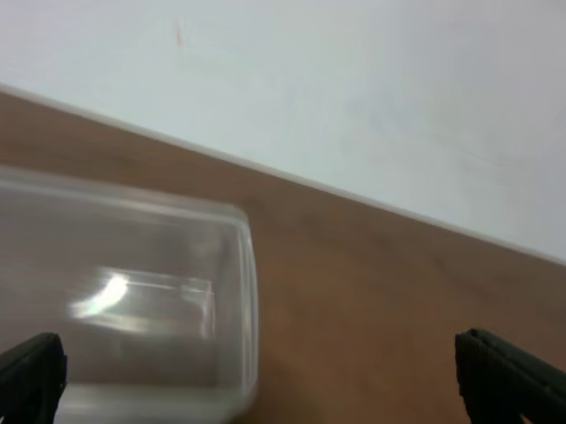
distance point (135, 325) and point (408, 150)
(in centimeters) Close to 44.3 centimeters.
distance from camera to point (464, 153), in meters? It's 0.571 meters away.
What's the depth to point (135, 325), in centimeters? Estimated at 36.1 centimeters.
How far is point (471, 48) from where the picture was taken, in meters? About 0.487 meters.
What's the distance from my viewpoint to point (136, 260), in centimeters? Somewhere near 42.5 centimeters.
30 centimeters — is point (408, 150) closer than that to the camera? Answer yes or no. No
